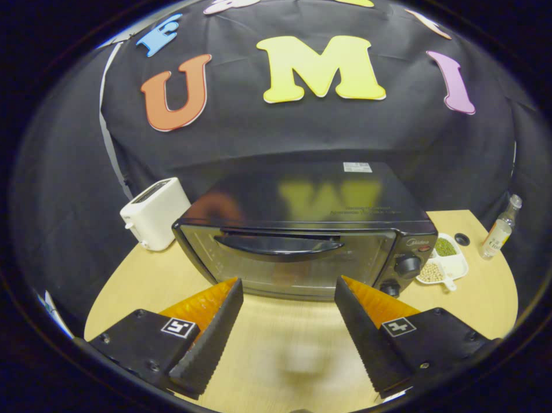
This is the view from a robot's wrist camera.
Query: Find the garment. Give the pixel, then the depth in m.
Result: garment not found
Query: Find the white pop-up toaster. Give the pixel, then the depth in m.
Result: [154, 213], 0.428 meters
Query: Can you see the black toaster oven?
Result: yes
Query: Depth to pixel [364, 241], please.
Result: 0.169 meters
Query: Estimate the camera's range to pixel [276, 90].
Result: 0.437 meters
